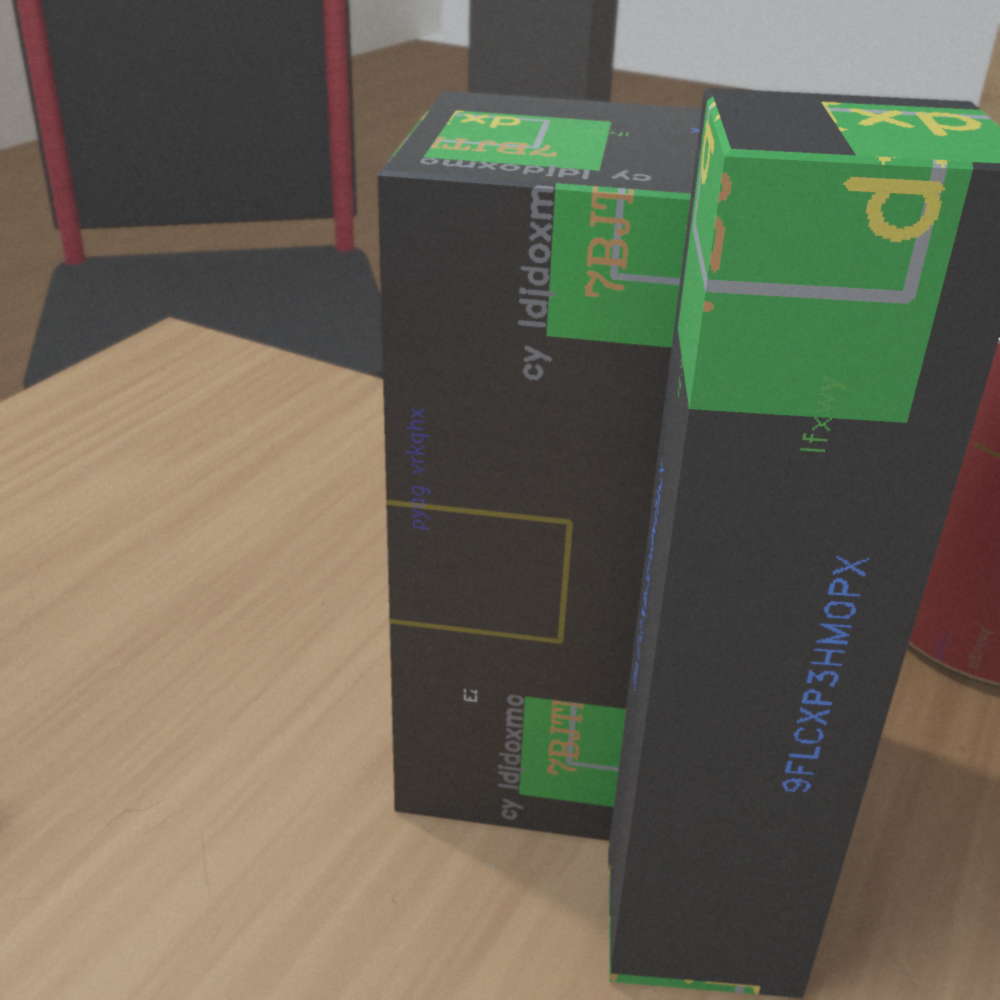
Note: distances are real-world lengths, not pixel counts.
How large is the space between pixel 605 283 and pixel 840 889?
0.538 feet

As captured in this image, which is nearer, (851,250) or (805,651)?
(851,250)

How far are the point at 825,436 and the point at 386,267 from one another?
8.6cm

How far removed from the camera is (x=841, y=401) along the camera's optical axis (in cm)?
17.1

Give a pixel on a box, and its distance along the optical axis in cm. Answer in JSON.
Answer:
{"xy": [794, 513], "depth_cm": 18.2}

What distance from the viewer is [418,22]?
16.796 ft

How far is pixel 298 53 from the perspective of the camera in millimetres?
1524

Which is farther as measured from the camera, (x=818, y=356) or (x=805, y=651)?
(x=805, y=651)

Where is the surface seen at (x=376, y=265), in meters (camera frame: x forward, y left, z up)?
(2.851, 0.309, 0.587)

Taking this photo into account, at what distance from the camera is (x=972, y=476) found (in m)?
0.312

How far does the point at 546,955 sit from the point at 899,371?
0.160 metres

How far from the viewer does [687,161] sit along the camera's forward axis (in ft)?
0.696

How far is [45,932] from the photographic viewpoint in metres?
0.259

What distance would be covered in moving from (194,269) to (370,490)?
1277 millimetres

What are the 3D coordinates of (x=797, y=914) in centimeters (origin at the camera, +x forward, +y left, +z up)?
(23.5, -6.2, -8.6)

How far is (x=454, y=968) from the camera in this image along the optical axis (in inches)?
10.04

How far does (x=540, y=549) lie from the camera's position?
24.0 cm

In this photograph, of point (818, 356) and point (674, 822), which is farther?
point (674, 822)
